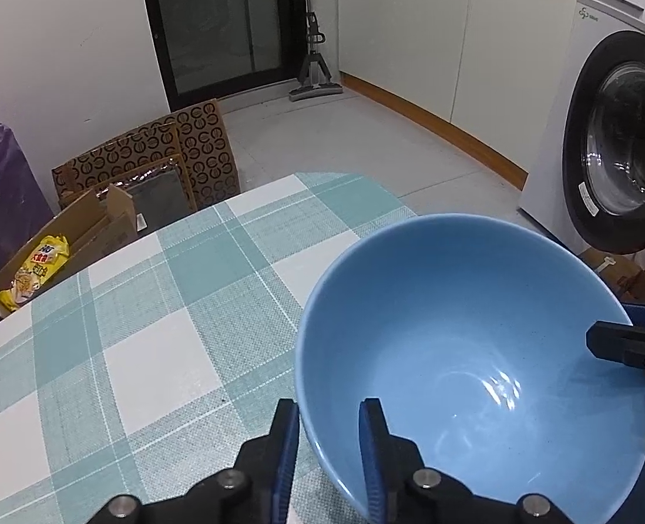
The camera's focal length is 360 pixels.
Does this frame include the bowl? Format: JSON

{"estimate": true}

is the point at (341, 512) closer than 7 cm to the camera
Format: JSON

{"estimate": false}

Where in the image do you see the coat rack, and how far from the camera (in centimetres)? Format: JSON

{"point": null, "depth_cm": null}

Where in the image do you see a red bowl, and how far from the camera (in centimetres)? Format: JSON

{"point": null, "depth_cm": null}

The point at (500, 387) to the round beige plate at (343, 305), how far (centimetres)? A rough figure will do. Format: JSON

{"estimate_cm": null}

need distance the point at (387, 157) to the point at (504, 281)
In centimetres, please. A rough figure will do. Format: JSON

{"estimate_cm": 114}

